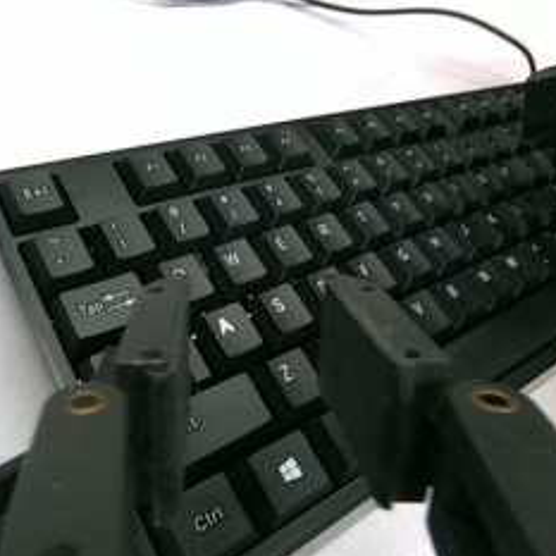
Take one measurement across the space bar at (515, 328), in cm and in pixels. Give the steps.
Actual size ~ 1.7 cm
Opposite edges: (504, 310), (531, 355)
Size in pixels = sqrt((531 - 504)**2 + (355 - 310)**2) = 52 px
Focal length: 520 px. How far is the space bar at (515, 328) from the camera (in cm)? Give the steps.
Distance = focal length * actual size / size in pixels = 520 * 1.7 / 52 = 17.0 cm
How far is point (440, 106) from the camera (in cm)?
25.1
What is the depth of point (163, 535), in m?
0.112
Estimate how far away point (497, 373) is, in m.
0.166
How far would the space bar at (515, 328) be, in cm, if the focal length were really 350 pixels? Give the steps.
Distance = focal length * actual size / size in pixels = 350 * 1.7 / 52 = 11.4 cm
